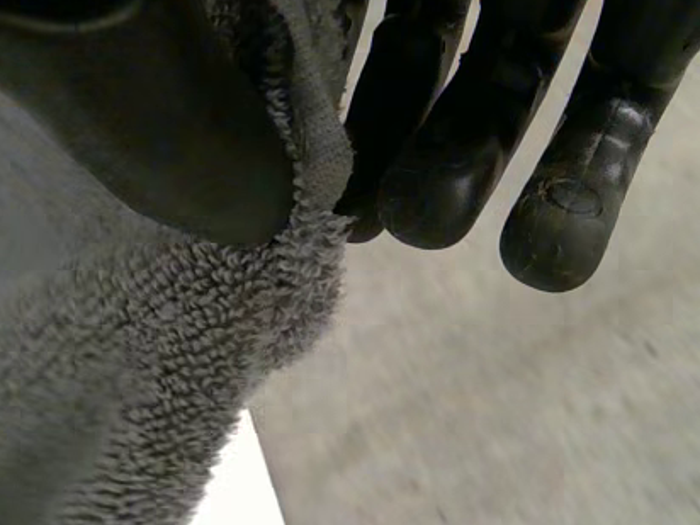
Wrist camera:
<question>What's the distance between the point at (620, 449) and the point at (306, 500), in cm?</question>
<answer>33.3</answer>
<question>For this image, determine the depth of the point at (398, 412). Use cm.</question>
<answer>72.4</answer>
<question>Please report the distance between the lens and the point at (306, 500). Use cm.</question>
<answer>73.0</answer>
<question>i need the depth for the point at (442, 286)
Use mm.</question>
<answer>753</answer>
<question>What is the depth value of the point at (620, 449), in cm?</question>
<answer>62.9</answer>
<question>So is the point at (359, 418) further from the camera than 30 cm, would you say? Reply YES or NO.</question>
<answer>YES</answer>
